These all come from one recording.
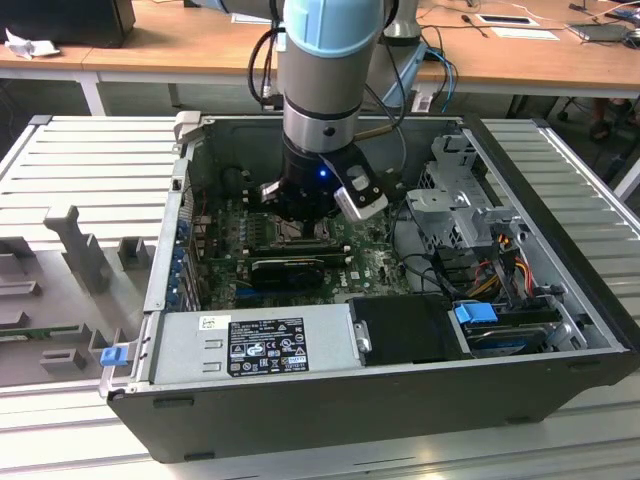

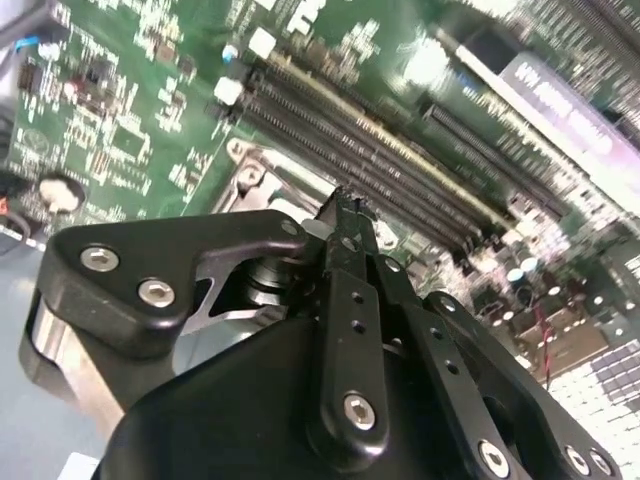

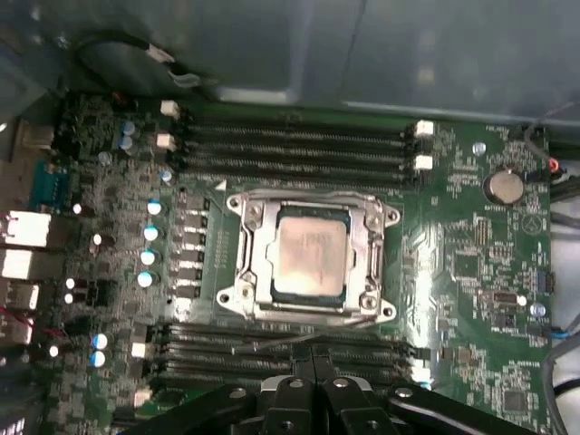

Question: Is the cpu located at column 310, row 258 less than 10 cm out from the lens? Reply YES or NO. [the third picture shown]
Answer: NO

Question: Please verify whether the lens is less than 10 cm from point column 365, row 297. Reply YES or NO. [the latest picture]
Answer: NO

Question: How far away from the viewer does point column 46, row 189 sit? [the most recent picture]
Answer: 20.4 cm

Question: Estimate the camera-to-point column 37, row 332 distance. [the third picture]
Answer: 19.2 cm

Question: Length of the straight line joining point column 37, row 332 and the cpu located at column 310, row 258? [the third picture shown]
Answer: 15.3 cm

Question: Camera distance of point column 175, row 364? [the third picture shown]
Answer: 19.9 cm

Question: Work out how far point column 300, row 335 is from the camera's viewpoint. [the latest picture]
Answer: 20.2 cm

